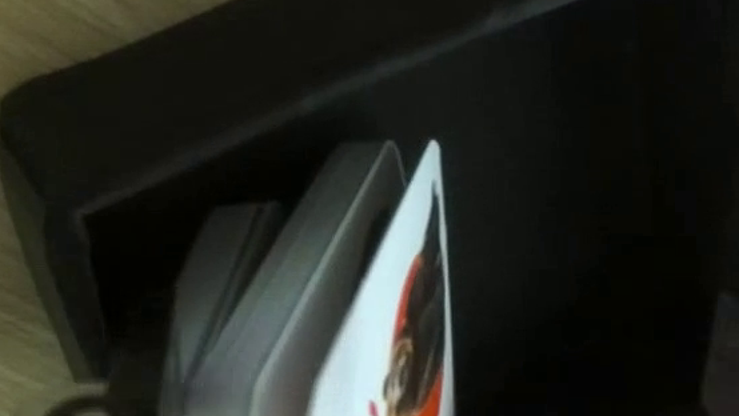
**Question:** Looking at this photo, is pixel 411,240 or pixel 542,308 farther from where the picture was taken?
**Answer:** Pixel 542,308

**Question:** What's the spatial distance between pixel 463,415 and the spot at 403,362? Roughly is fine.
**Answer:** ~93 millimetres

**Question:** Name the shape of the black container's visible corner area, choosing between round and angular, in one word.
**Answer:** Angular

**Question:** From the camera, how far is pixel 44,371? Roughly is fine.
**Answer:** ~232 millimetres

**Question:** what is distance of the spot at 403,362 to the camera
Roughly is fine.
**Answer:** ~200 millimetres

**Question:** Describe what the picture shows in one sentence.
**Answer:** A black box on a light wooden surface holds some grey, slab-like items and a thin white item with a red, orange and dark picture on it, all leaning at an angle.

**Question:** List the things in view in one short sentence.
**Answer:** There is a black box, some grey slab-like items, a thin white item with a colourful picture, and a light wooden surface.

